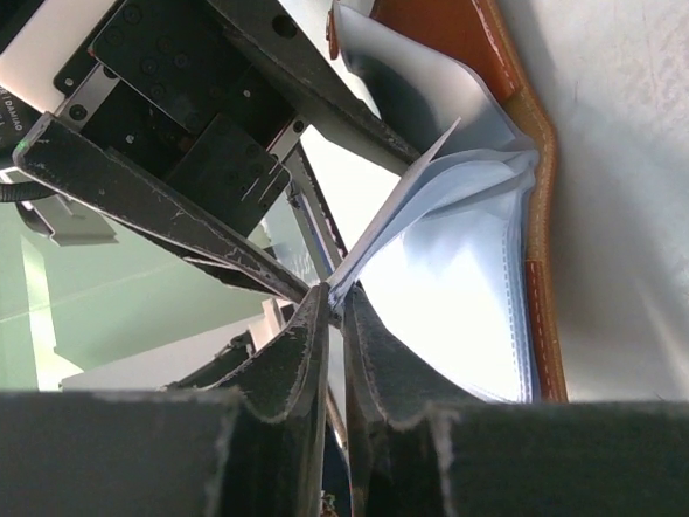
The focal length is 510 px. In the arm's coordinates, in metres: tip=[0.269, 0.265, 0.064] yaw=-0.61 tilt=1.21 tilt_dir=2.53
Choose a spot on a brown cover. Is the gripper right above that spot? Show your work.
Brown cover: pixel (435, 1)
Spot straight below the gripper: (475, 249)
Gap right in the picture ≈ -0.050 m
Gap up in the picture ≈ 0.056 m
Picture right, in the arm's axes = (cos(yaw), sin(yaw)) = (cos(-0.61), sin(-0.61)) = (0.820, -0.573)
Picture up, in the arm's axes = (-sin(yaw), cos(yaw)) = (0.573, 0.820)
Move = gap right · picture right + gap up · picture up = -0.050 · (0.820, -0.573) + 0.056 · (0.573, 0.820) = (-0.009, 0.075) m
Goal = tip + move = (0.269, 0.265) + (-0.009, 0.075) = (0.260, 0.340) m
Distance to move = √((-0.009)² + 0.075²) = 0.076 m
Lined up (within 0.02 m)? 0.076 ≥ 0.02, so no
